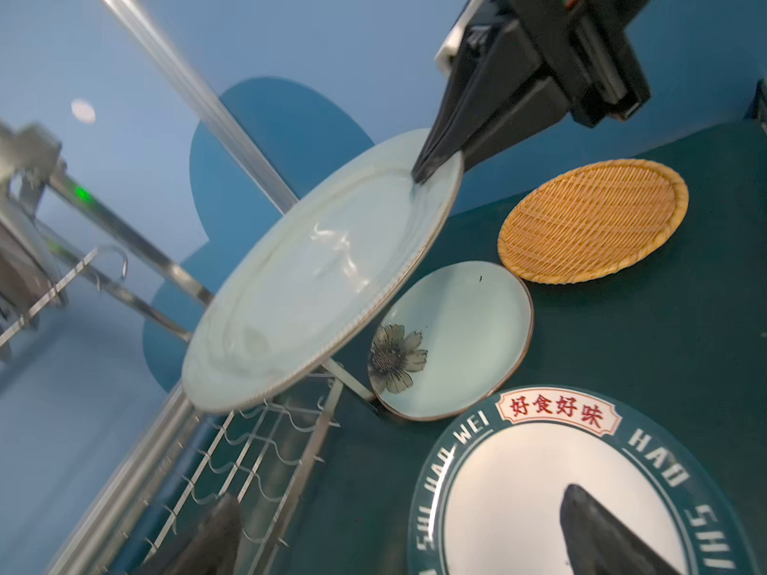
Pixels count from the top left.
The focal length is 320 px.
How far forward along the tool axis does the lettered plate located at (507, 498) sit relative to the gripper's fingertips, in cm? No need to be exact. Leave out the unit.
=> 9
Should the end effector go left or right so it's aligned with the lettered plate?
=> right
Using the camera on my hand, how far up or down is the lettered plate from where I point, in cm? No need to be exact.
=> 14 down
